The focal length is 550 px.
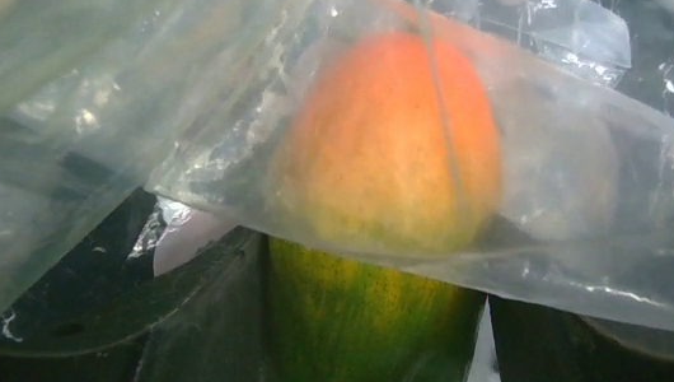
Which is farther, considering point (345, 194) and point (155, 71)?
point (155, 71)

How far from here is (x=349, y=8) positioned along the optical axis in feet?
0.513

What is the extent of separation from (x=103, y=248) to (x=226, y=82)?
0.162 ft

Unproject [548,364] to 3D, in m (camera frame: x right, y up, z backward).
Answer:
(0.030, -0.024, -0.075)

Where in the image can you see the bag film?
(672, 223)

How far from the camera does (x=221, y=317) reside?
0.091m

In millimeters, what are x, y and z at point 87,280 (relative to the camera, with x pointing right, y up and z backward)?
(-56, -20, -130)

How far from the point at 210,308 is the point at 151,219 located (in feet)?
0.175

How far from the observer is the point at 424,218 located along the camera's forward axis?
0.357 ft

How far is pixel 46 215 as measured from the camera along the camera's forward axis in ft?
0.402

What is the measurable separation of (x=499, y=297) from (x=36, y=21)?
11.1cm

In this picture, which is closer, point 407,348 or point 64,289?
point 407,348

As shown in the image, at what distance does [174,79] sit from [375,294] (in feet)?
0.236

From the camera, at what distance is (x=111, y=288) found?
5.26 inches

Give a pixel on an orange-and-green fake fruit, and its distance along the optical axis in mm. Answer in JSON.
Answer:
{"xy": [385, 173], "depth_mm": 110}

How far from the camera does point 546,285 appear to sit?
9.4 cm

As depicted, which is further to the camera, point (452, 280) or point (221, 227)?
point (221, 227)

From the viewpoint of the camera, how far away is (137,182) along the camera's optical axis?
0.432ft

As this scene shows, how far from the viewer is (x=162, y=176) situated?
0.451 ft
